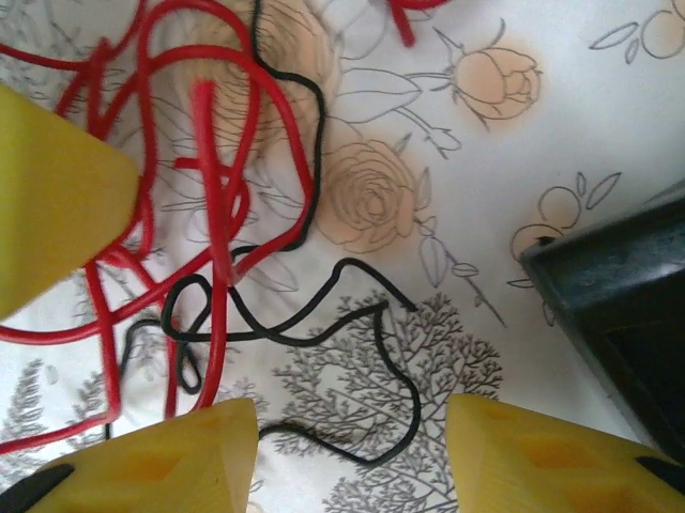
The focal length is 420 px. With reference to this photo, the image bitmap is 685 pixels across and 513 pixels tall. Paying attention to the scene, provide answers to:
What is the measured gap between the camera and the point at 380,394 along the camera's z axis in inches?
4.11

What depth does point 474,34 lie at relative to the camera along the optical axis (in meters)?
0.09

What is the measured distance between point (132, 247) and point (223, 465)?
0.07m

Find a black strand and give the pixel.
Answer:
[398, 376]

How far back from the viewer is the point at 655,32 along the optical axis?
8.9cm

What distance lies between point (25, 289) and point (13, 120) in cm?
2.4

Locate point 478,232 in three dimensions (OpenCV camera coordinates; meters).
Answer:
(0.031, -0.006, 0.098)

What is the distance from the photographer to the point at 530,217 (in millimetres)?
96

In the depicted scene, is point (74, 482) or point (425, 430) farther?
point (425, 430)

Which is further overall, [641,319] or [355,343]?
[355,343]

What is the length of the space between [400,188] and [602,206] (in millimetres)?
45

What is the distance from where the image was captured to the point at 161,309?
11.0cm

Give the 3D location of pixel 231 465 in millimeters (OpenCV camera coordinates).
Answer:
(-21, 39, 77)

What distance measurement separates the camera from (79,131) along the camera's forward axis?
0.07 meters

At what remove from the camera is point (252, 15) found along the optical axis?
101 mm

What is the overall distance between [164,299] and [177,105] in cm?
5.0

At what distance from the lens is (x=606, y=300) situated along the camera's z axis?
66 millimetres

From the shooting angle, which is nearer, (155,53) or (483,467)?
(483,467)
